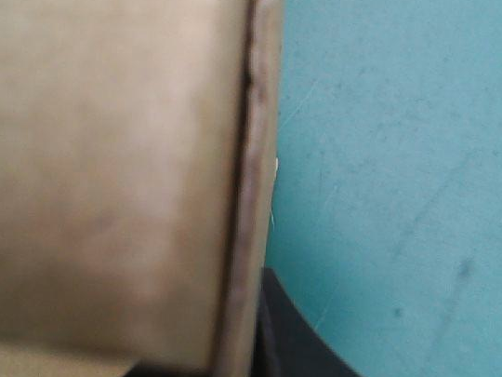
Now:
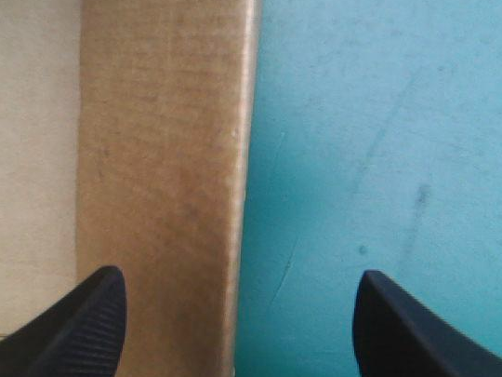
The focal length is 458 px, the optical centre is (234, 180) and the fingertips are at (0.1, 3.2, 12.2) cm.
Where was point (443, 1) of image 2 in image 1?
out of view
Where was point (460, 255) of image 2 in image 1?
[500, 337]
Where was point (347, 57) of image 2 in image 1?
[406, 128]
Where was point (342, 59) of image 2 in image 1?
[401, 128]
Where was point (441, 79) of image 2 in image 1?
[494, 162]
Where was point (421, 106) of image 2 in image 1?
[473, 184]
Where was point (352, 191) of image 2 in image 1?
[396, 253]
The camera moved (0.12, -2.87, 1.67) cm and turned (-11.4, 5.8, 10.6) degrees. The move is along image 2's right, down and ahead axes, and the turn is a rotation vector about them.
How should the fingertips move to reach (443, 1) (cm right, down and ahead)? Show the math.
Same point in image 1: out of view, so can't triangulate
Estimated depth ≈ 20.9 cm
Right of the camera ≈ 9.4 cm
Down from the camera ≈ -8.1 cm
Offset = (right, down, depth) - fingertips = (9.4, -8.1, 20.9) - (0.1, 3.2, 12.2) = (9.3, -11.3, 8.7) cm
Would the fingertips close on that exact spot? no
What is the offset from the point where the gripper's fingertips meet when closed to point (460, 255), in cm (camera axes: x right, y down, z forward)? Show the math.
Same point in image 1: (500, 337)
Lens distortion: small
Corrected for the turn = (500, 337) rotated by (11.4, -5.8, -10.6) degrees = (447, 193)
Disparity in y = 193 - 255 = -62 px
Pixels from centre = 193 - 180 = 13 px
Depth = (focal length · move down - pixels from centre · move ahead) / disparity = (458 · (-2.87) - 13 · 1.67) / (-62) = (-1314.46 - 21.71) / (-62) = -1336.17 / (-62) = 21.6 cm
Right of the camera = (x - centre x) · depth / focal length = (460 - 234) · 21.6 / 458 = 10.7 cm
Down from the camera = (y - centre y) · depth / focal length = (255 - 180) · 21.6 / 458 = 3.5 cm
Offset = (right, down, depth) - fingertips = (10.7, 3.5, 21.6) - (0.1, 3.2, 12.2) = (10.6, 0.3, 9.4) cm
Would the fingertips close on that exact spot? no
